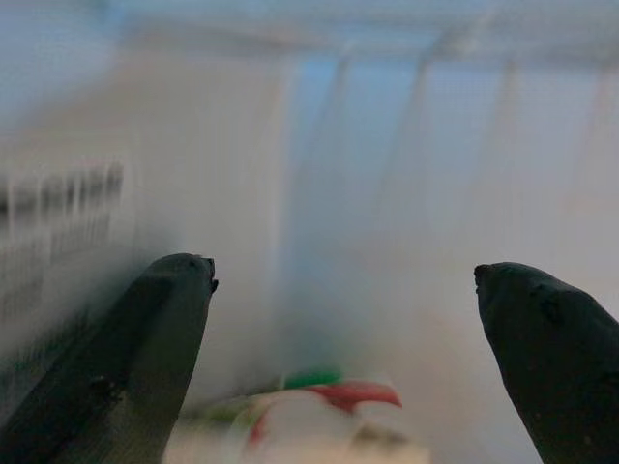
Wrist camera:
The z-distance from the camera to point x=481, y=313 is 3.9 inches.
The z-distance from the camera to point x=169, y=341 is 2.8 inches.
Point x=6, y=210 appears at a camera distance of 2.6 inches.
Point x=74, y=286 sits 3.0 inches from the camera.
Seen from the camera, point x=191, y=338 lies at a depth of 3.3 inches.
